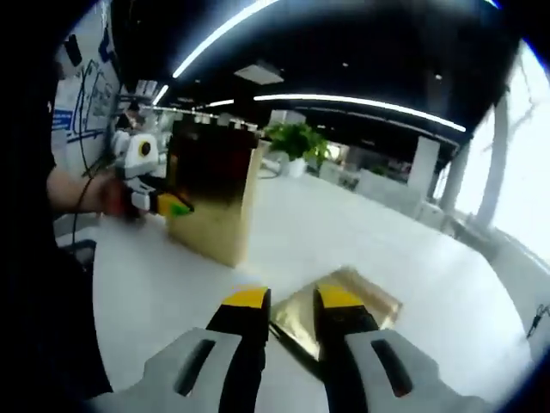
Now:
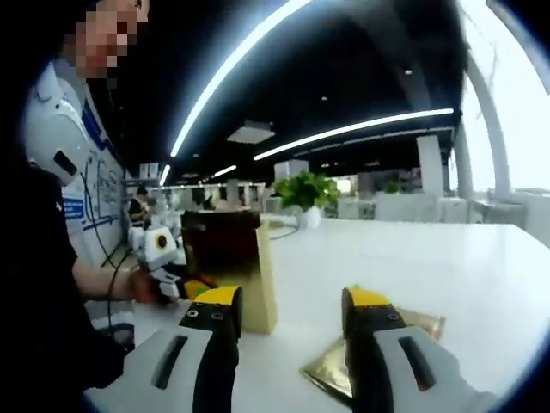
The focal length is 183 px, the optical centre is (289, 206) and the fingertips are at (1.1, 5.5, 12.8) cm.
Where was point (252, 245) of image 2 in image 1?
[243, 168]
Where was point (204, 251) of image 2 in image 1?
[189, 165]
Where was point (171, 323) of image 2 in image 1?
[136, 240]
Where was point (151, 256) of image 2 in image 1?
[131, 163]
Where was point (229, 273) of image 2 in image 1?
[209, 195]
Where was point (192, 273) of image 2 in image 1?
[169, 186]
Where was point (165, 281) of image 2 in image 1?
[138, 191]
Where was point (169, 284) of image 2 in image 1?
[142, 194]
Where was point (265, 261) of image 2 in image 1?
[250, 192]
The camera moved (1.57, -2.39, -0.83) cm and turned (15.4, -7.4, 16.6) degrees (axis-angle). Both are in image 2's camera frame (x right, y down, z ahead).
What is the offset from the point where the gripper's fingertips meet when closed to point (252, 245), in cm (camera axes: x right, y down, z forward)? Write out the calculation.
In image 1: (243, 168)
Lens distortion: too large to triangulate
Depth by eye ≈ 20.2 cm
Right of the camera = (x - centre x) · depth / focal length = (252 - 289) · 20.2 / 183 = -4.1 cm
Down from the camera = (y - centre y) · depth / focal length = (245 - 206) · 20.2 / 183 = 4.3 cm
Offset = (right, down, depth) - fingertips = (-4.1, 4.3, 20.2) - (1.1, 5.5, 12.8) = (-5.2, -1.2, 7.4) cm
Between the fingers? no
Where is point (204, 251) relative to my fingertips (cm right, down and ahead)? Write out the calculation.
In image 1: (189, 165)
Lens distortion: too large to triangulate
Depth by eye ≈ 21.9 cm
Right of the camera ≈ -11.2 cm
Down from the camera ≈ 6.0 cm
Offset = (right, down, depth) - fingertips = (-11.2, 6.0, 21.9) - (1.1, 5.5, 12.8) = (-12.3, 0.5, 9.1) cm
Between the fingers? no
